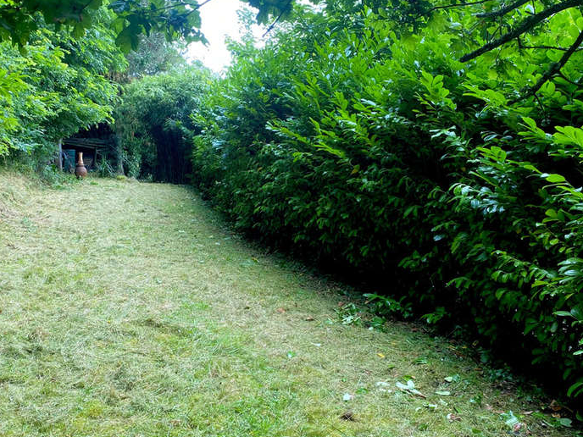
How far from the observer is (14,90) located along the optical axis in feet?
14.9

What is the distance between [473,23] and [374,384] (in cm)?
216

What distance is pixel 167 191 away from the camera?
1055 centimetres

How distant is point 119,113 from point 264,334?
39.9 feet

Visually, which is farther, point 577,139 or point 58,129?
point 58,129

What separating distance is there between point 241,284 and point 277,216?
1.44m

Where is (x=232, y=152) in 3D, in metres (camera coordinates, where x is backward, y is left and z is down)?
(-7.03, 1.05, -1.13)

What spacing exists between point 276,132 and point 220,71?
24.8ft

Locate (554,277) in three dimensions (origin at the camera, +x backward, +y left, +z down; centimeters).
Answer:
(-228, -130, 30)

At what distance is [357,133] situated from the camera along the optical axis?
3.94 metres

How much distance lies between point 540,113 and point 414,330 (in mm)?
1897

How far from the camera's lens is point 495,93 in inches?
105

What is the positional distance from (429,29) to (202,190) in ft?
29.5

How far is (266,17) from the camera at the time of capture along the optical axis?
5.36 feet

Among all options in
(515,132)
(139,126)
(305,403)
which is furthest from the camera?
(139,126)

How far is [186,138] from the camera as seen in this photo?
13144 mm

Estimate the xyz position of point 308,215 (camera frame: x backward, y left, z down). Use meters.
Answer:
(-5.01, -0.17, -0.03)

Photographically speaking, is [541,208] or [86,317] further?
[86,317]

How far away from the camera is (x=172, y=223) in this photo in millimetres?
7070

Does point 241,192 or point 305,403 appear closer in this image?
point 305,403

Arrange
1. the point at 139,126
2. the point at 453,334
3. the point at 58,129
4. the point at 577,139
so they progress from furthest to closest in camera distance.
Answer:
1. the point at 139,126
2. the point at 58,129
3. the point at 453,334
4. the point at 577,139

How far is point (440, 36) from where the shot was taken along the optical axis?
3574mm

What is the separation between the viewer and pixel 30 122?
24.2 ft
